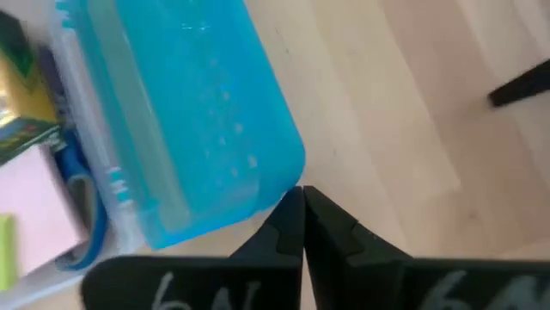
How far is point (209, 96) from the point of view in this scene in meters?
0.192

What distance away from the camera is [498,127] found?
17.9 cm

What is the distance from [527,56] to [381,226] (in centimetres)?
14.5

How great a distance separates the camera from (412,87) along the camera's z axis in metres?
0.187

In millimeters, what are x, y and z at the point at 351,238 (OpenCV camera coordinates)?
(19, 20, 67)

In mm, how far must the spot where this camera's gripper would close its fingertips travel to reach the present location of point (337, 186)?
84

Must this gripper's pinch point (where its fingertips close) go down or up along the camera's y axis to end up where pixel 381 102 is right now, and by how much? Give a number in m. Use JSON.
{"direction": "up", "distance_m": 0.054}

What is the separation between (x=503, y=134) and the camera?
17.8cm

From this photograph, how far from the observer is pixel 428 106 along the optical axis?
0.606 ft

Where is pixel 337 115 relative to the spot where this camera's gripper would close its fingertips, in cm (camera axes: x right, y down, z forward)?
(3.4, -4.6, 8.2)

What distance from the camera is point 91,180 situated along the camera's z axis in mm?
197

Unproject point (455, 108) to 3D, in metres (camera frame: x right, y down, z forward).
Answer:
(0.121, -0.032, 0.183)

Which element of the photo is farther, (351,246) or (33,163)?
(33,163)

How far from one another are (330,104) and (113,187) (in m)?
0.162

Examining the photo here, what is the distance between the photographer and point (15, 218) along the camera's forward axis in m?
0.183

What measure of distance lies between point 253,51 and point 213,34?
1.22 inches

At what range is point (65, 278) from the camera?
0.656 ft

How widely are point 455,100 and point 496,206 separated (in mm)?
72

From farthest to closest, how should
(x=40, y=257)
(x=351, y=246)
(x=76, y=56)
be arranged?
(x=76, y=56), (x=40, y=257), (x=351, y=246)

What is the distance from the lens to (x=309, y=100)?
193 mm

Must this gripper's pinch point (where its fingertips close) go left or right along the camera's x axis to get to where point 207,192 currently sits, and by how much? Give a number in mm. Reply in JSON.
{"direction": "left", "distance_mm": 54}

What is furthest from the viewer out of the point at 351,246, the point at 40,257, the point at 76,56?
the point at 76,56

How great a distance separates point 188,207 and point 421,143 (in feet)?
0.529

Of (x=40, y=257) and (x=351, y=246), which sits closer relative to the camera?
(x=351, y=246)

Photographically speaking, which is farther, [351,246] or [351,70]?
[351,70]

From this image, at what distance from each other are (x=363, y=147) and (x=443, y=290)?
158 mm

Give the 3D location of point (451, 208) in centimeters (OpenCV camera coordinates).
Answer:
(11.5, 3.4, 17.8)
